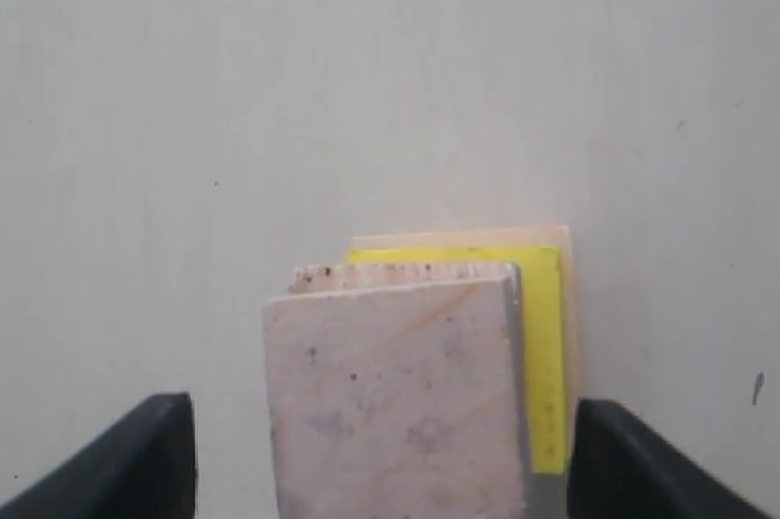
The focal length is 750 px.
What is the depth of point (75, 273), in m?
0.391
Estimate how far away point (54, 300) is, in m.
0.393
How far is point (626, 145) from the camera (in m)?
0.333
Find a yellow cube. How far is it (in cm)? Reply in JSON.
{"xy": [549, 362], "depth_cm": 20.0}
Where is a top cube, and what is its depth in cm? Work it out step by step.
Location: (399, 408)
Edges: (269, 404), (522, 393)
Span in the image = sqrt((522 - 269)**2 + (404 - 393)**2) = 253 px
Actual span ~ 4.1 cm
Distance = focal length * actual span / span in the image = 750 * 4.1 / 253 = 12.2 cm
